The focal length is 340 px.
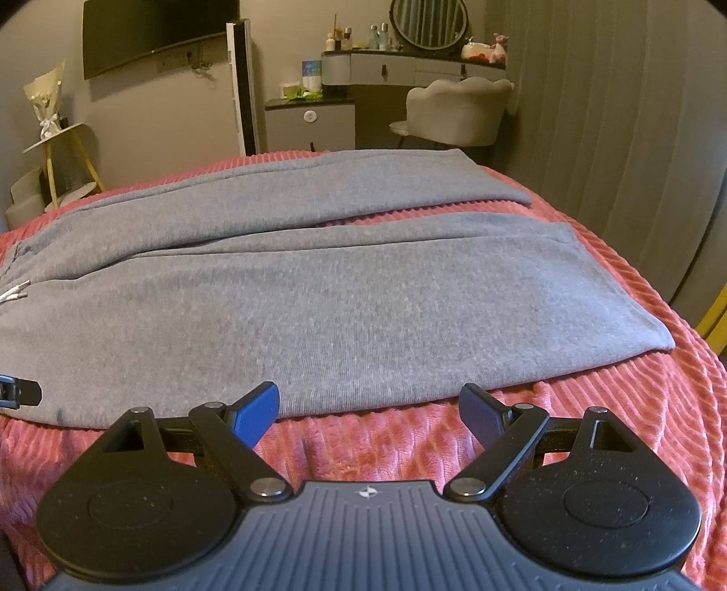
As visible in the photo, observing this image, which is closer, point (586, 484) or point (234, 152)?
point (586, 484)

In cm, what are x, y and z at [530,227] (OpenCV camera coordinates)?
(20.9, -11.0, 39.9)

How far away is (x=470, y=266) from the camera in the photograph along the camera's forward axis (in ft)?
1.112

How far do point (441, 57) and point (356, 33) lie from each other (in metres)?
0.553

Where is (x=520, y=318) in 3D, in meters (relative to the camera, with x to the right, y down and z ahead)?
(0.138, 0.006, 0.290)

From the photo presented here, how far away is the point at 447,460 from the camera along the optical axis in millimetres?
200

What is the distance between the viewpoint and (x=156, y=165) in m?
1.799

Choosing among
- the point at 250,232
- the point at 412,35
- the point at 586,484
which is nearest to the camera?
the point at 586,484

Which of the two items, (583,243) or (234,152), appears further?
(234,152)

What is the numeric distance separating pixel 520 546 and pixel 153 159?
2.505m

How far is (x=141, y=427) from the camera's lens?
0.072 m

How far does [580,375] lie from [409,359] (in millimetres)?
158

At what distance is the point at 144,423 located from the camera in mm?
74

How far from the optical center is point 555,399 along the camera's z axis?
0.779ft

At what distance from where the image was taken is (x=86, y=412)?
7.20 inches

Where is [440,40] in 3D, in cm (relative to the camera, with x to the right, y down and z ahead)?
(43.0, -167.0, 156.2)

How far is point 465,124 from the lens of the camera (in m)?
1.310

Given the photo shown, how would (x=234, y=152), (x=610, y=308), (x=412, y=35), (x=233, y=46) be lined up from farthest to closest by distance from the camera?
1. (x=234, y=152)
2. (x=412, y=35)
3. (x=233, y=46)
4. (x=610, y=308)

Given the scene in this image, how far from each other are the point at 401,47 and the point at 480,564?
2.191 meters

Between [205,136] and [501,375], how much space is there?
2.246 m

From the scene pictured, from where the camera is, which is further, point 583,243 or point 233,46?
point 233,46

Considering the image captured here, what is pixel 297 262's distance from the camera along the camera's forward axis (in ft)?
1.060

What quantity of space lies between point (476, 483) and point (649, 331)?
36.2cm
